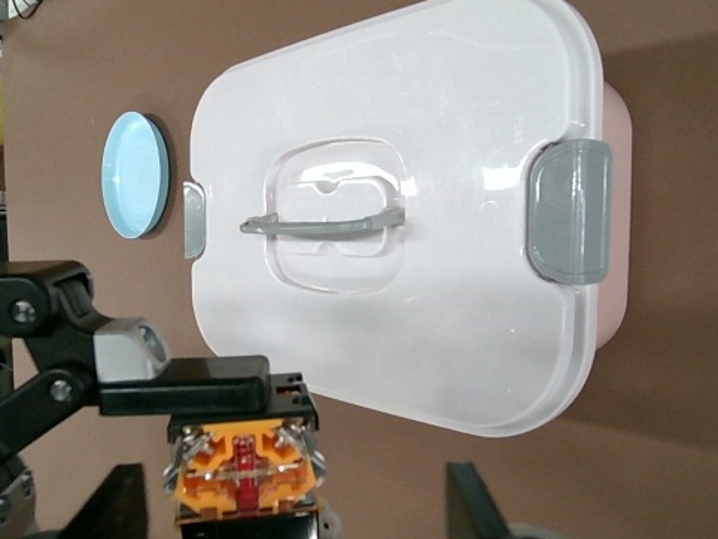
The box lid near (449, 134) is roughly 30.3 centimetres across.
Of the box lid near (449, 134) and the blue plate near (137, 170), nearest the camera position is the box lid.
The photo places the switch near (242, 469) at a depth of 16.5 centimetres.
